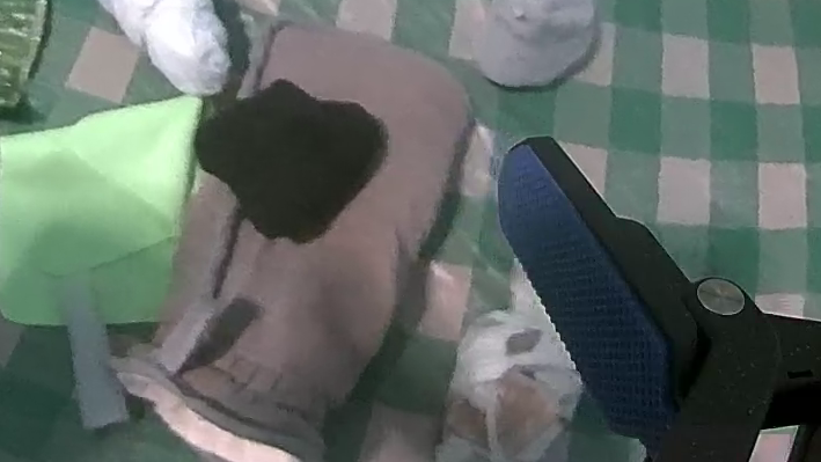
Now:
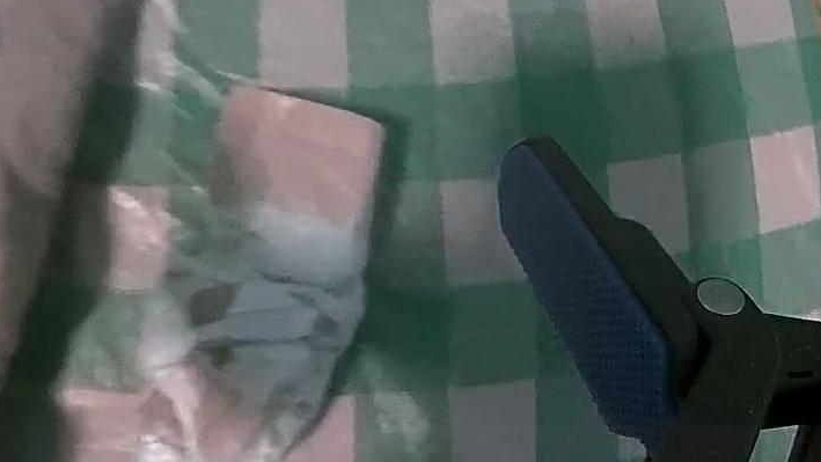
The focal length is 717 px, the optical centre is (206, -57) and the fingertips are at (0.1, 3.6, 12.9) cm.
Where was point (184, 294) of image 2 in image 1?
[503, 335]
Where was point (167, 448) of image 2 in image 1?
[468, 444]
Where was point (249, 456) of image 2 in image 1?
[532, 449]
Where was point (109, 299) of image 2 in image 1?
[418, 343]
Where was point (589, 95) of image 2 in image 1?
[753, 249]
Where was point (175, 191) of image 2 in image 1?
[476, 272]
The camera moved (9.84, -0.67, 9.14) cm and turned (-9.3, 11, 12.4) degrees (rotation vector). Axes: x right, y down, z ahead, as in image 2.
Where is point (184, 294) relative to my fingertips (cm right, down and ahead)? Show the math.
Same point in image 1: (503, 335)
Lens distortion: too large to triangulate
Depth ≈ 17.7 cm
Right of the camera ≈ -0.6 cm
Down from the camera ≈ 9.5 cm
From the fingertips = (right, down, depth) − fingertips = (-0.6, 9.5, 17.7) − (0.1, 3.6, 12.9) = (-0.7, 5.9, 4.8) cm
Would closing now pinch that exact spot? no
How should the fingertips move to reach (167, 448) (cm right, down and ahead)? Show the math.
Same point in image 1: (468, 444)
Lens distortion: too large to triangulate
Depth ≈ 15.7 cm
Right of the camera ≈ -1.0 cm
Down from the camera ≈ 13.5 cm
From the fingertips = (right, down, depth) − fingertips = (-1.0, 13.5, 15.7) − (0.1, 3.6, 12.9) = (-1.1, 9.9, 2.8) cm
Would closing now pinch that exact spot? no
